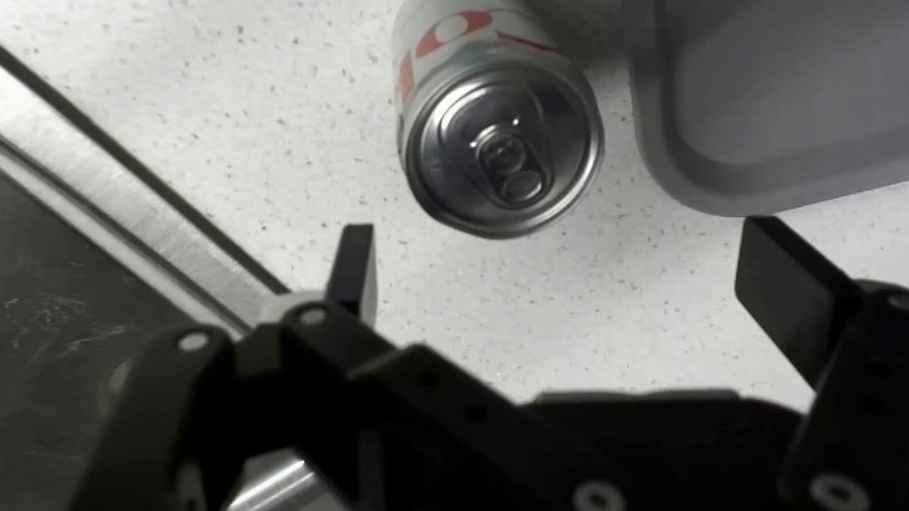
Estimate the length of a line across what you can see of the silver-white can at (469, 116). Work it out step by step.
Real size ≈ 5.0 cm
Endpoints: (403, 169), (558, 47)
Apparent size = √((558 − 403)² + (169 − 47)²) = 197 px
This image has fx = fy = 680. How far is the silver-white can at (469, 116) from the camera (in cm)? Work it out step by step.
Depth = focal length × real size ÷ apparent size = 680 × 5.0 ÷ 197 = 17.3 cm
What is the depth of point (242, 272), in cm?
31.7
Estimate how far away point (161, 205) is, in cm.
29.7
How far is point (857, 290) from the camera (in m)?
0.126
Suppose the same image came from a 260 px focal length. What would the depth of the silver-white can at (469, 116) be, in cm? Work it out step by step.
Depth = focal length × real size ÷ apparent size = 260 × 5.0 ÷ 197 = 6.6 cm
